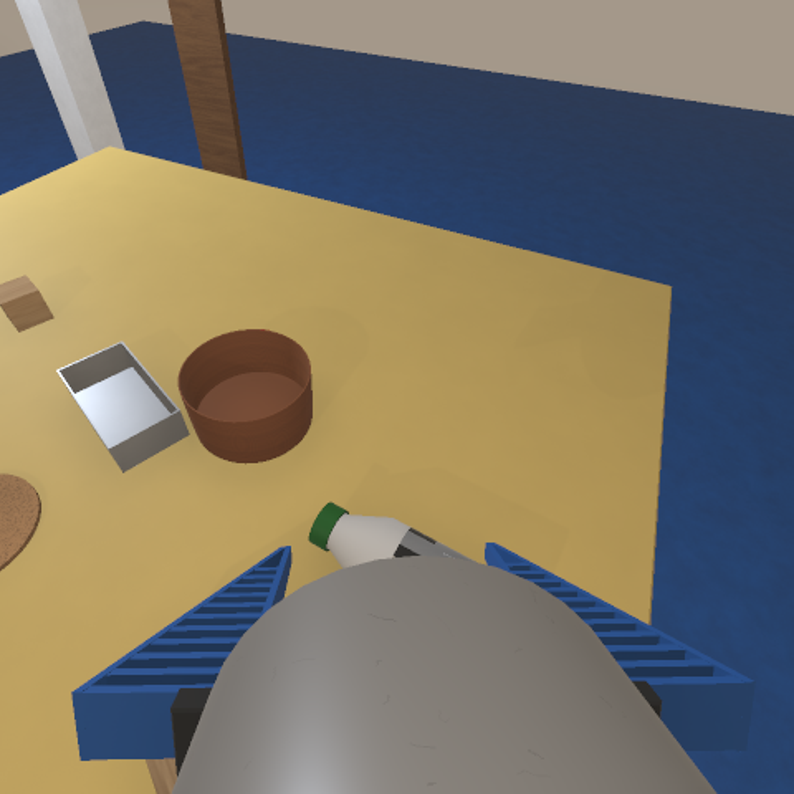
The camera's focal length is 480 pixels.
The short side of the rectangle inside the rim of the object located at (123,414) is 0.055 metres.
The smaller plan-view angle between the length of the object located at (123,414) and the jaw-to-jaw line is 49°.
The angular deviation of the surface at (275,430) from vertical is 1°.
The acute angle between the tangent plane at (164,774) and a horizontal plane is 0°.
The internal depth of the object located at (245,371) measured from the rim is 0.050 metres.
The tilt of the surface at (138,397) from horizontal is 0°.
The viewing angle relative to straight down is 43°.
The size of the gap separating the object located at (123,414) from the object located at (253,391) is 0.004 metres.
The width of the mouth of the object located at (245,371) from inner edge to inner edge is 0.102 metres.
